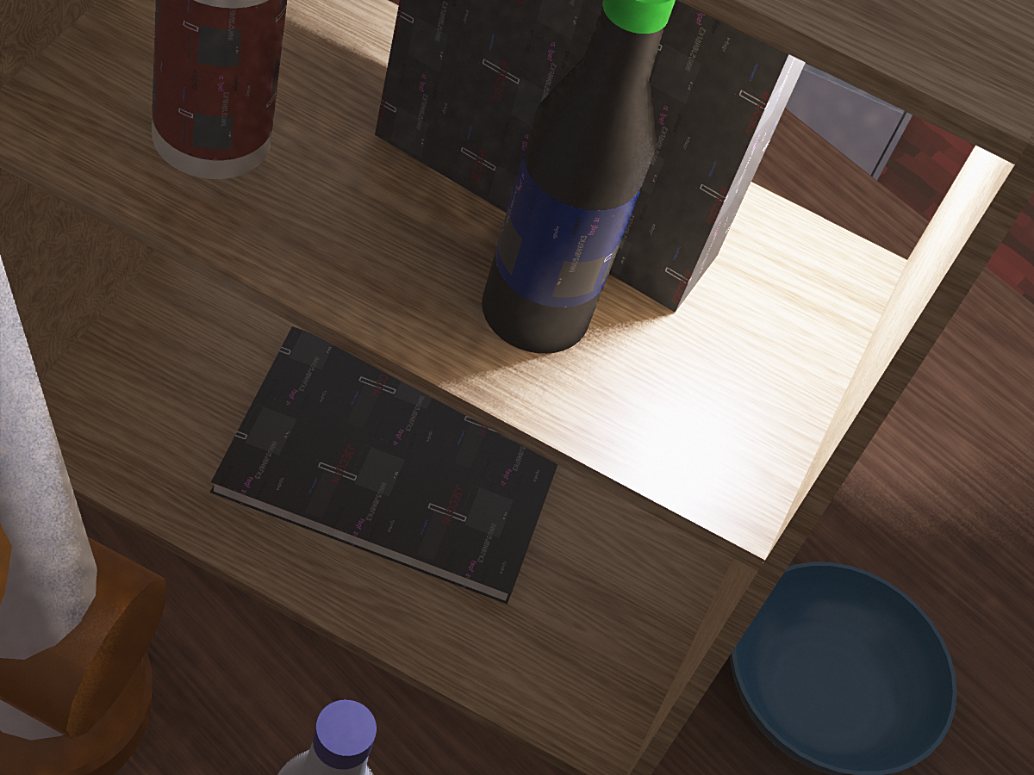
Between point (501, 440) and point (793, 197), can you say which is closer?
point (501, 440)

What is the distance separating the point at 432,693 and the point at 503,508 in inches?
5.70

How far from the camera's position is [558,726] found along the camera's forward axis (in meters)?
1.093

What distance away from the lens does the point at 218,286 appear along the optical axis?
125.0 centimetres

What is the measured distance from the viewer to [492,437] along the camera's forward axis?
47.27 inches

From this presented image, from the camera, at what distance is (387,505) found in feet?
3.772

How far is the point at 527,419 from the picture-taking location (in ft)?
2.814

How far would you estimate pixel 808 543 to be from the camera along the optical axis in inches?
48.53

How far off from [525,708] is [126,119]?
458 millimetres

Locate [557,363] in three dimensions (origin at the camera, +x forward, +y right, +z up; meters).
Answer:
(0.883, 0.021, 0.013)

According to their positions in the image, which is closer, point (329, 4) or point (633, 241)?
point (633, 241)

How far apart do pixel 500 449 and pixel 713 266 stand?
0.300 metres

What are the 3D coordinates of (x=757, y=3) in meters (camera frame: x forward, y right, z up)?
(0.614, 0.089, 0.142)

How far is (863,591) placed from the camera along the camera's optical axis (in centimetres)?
118.1

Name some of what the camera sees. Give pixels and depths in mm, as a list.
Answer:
- bowl (845, 672): 1169 mm

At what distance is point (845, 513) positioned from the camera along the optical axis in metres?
1.256

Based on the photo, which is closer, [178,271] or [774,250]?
[774,250]

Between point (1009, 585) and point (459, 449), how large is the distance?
1.403 ft
